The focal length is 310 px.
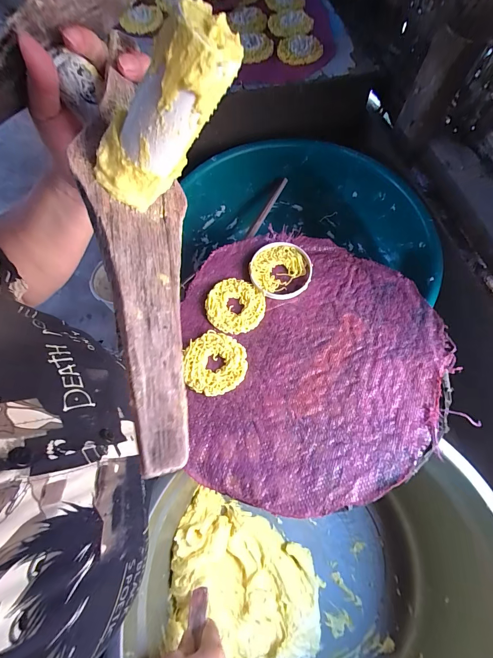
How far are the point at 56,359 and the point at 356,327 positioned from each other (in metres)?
0.341

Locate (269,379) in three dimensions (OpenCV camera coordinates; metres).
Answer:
(0.028, 0.062, 0.389)

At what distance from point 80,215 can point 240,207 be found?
389 mm

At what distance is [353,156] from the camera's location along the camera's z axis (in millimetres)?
545

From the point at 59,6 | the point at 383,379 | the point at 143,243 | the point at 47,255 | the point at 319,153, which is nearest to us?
the point at 143,243

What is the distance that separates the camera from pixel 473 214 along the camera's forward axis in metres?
0.516

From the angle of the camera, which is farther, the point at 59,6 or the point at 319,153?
the point at 319,153

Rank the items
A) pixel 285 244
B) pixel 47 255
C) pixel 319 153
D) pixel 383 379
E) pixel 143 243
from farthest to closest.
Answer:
pixel 319 153 > pixel 285 244 > pixel 383 379 > pixel 47 255 > pixel 143 243

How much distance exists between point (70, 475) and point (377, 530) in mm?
456

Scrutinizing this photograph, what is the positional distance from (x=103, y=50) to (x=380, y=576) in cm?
67.0

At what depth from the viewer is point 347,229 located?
2.157 ft

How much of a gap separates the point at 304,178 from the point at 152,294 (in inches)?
21.33

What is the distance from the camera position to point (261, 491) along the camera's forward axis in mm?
324

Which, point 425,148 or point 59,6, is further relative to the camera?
point 425,148

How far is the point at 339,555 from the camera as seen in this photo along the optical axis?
1.522 ft

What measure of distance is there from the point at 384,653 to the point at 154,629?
0.309 metres

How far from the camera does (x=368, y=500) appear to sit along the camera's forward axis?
318 mm

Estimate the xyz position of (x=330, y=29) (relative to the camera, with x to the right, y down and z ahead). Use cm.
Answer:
(15.3, -54.5, 57.2)

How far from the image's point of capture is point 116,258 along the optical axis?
16.1 centimetres

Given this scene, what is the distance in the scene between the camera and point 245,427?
36.0 cm

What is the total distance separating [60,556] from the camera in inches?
8.05

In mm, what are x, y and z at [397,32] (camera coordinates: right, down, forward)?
(345, -677, 719)

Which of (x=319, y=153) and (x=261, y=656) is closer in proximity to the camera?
(x=261, y=656)
